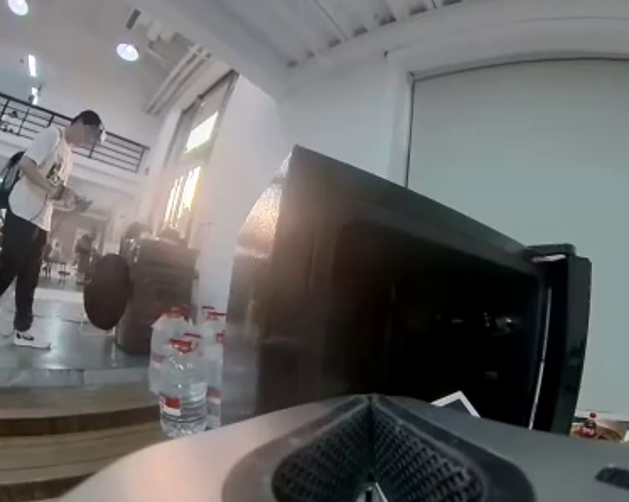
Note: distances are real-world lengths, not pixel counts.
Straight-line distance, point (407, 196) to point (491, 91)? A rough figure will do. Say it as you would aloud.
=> One hundred ninety-two centimetres
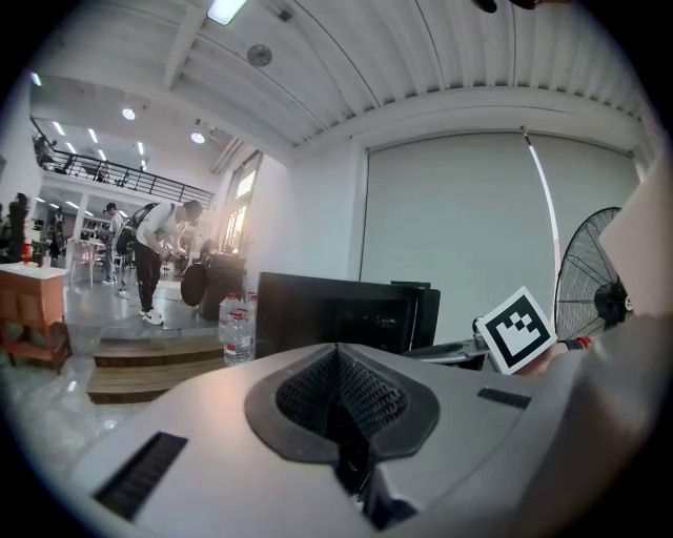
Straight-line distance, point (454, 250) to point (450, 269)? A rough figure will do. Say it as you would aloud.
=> Seventeen centimetres
